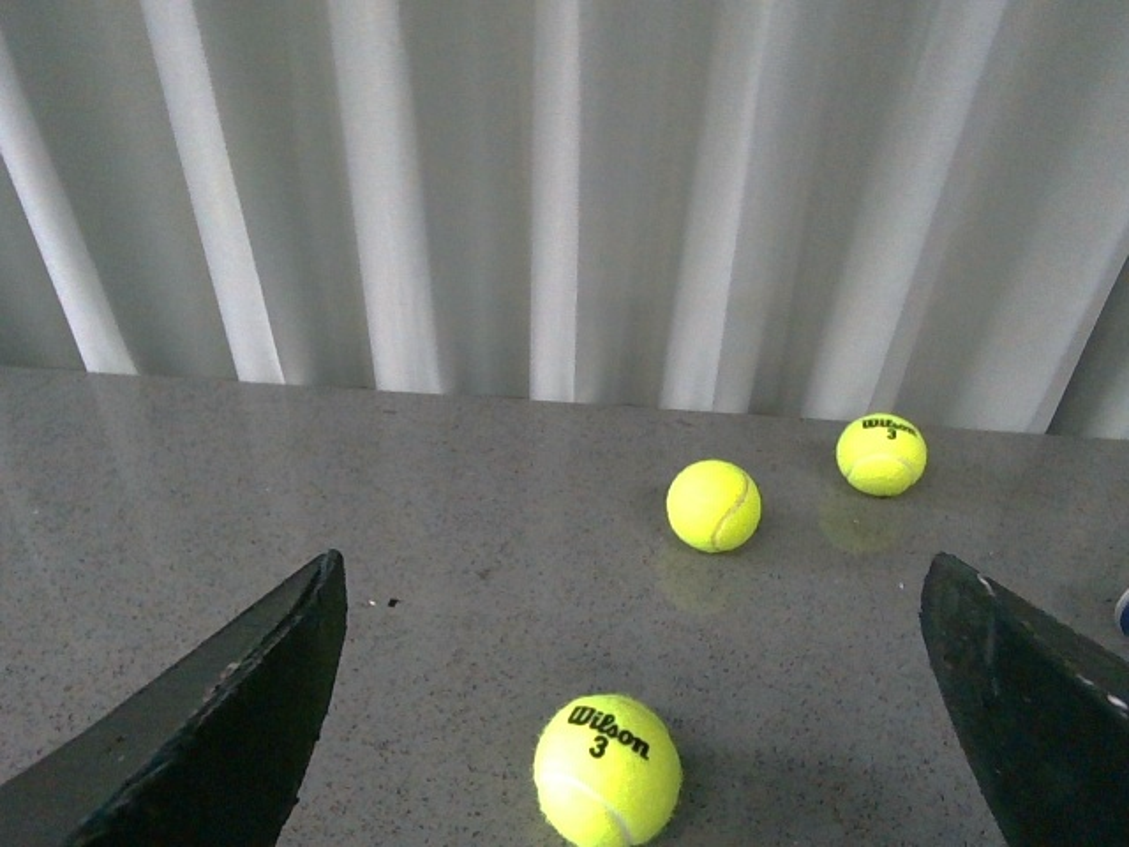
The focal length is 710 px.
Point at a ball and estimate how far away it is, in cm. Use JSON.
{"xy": [605, 772], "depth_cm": 30.3}
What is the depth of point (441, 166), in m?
0.591
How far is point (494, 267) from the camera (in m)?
0.647
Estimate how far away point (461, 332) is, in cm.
68.1
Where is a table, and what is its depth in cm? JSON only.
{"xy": [265, 477], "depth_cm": 57.0}
